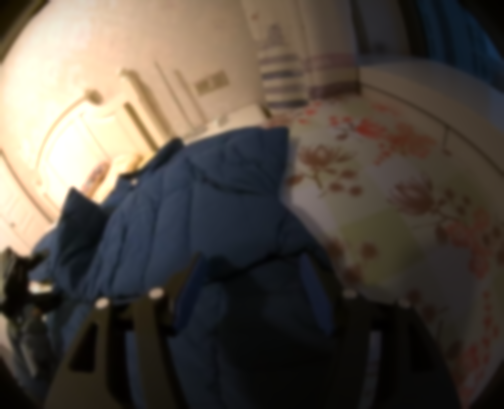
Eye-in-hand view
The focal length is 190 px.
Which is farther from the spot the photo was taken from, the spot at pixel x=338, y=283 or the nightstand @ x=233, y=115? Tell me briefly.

the nightstand @ x=233, y=115

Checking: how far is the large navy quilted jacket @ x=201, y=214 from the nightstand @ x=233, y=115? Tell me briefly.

85.8 cm

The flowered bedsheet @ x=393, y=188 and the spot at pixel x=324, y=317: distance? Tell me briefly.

14.6 cm

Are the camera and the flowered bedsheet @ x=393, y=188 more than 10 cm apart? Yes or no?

Yes

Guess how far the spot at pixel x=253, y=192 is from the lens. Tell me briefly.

Close to 16.9 cm.

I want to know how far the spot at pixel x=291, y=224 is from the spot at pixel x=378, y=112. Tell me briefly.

Estimated: 26.7 cm.

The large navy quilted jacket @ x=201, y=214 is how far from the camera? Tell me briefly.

Looks like 17.0 cm.

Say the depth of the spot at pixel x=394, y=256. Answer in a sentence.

It's 11.3 cm away.

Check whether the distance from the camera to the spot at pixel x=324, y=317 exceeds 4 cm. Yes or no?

Yes

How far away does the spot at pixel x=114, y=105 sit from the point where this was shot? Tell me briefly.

Looks like 75.7 cm.

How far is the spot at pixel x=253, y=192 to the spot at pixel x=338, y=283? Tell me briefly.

Around 10.9 cm, point to point.

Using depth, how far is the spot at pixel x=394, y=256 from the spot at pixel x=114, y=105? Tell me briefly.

Approximately 124.2 cm.

